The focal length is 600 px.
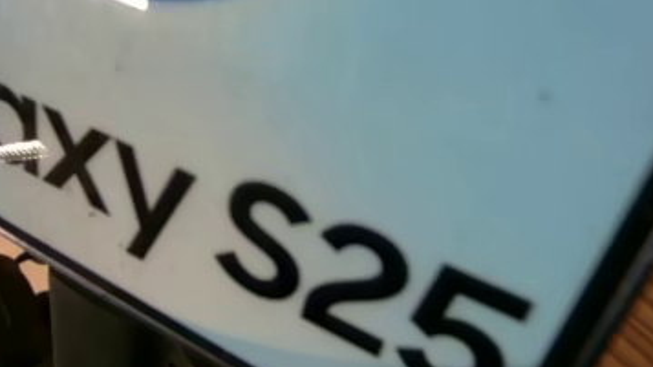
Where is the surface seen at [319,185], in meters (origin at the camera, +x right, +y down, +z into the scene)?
(-0.001, 0.000, 0.035)

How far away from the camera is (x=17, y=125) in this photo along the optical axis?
0.144ft

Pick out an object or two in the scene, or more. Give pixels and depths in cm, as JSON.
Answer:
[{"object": "screen", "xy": [319, 44], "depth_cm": 3.2}]

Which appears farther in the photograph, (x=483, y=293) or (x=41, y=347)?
(x=41, y=347)

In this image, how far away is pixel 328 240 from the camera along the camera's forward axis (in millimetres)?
36

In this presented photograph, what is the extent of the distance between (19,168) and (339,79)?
29 mm

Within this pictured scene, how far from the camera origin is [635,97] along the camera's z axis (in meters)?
0.028

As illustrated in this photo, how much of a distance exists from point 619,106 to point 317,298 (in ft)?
0.065

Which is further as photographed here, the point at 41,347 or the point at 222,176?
the point at 41,347

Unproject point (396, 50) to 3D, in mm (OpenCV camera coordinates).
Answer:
(4, -7, 31)

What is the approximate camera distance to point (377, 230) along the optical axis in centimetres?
3.4

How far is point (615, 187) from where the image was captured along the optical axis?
0.098 feet

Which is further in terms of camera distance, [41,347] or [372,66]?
[41,347]

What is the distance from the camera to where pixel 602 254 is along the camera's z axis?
3.1 cm

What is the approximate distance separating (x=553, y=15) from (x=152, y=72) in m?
0.023

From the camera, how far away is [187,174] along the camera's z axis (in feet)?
0.127

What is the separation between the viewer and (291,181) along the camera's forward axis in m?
0.036
